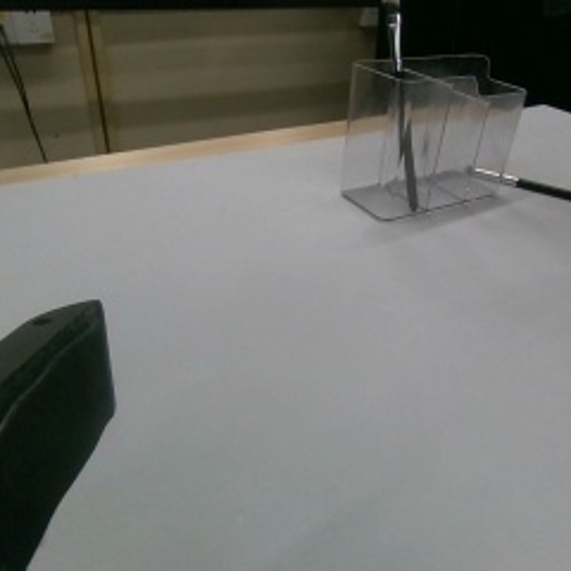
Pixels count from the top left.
The organizer at pixel column 434, row 113 measures 0.130 m across.
The organizer at pixel column 434, row 113 is at a depth of 0.344 m.
